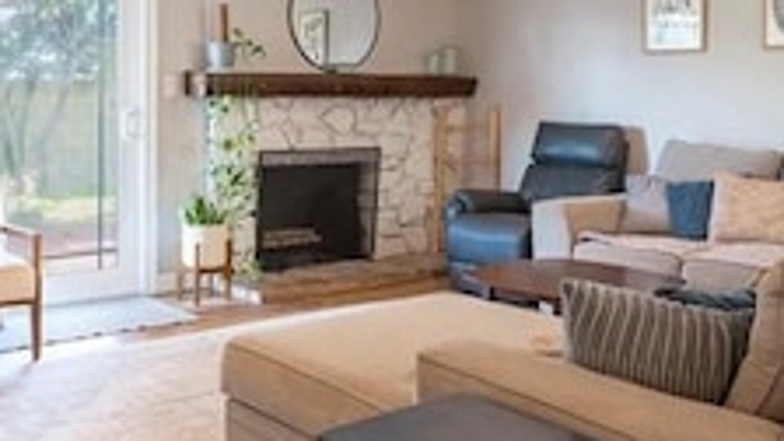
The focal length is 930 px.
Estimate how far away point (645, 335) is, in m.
1.74
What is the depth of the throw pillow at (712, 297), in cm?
186.1
